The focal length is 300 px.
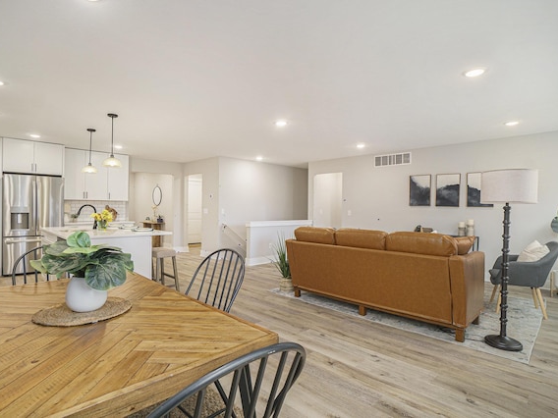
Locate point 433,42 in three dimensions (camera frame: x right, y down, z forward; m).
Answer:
(1.16, -1.25, 2.32)

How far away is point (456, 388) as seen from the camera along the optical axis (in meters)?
2.17

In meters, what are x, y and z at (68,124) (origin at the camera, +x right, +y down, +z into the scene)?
(-3.16, -1.27, 4.42)

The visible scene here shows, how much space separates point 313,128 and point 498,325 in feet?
11.1

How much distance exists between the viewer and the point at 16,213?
17.2ft

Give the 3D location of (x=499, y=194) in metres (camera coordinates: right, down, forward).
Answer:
(1.94, -0.12, 2.73)

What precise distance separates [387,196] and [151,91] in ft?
17.1

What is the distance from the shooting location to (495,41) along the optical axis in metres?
2.31

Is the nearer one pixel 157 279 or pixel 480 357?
pixel 480 357

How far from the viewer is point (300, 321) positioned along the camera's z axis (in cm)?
333

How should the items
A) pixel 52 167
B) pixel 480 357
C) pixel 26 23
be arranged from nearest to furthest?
pixel 26 23 → pixel 480 357 → pixel 52 167

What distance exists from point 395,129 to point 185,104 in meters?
3.16

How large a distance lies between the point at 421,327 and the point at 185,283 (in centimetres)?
355

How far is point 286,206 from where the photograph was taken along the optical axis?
9059mm

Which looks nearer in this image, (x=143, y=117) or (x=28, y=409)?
(x=28, y=409)

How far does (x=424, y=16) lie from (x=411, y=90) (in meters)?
1.30

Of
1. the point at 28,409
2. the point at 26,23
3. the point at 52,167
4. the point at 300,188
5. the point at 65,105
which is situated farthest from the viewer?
the point at 300,188

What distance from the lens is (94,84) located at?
3005mm

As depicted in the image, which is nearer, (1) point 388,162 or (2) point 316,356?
(2) point 316,356

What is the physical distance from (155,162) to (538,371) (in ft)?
26.0

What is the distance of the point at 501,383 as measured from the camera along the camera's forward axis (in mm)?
2249

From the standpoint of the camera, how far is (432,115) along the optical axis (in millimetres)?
4071

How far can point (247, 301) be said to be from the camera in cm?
398
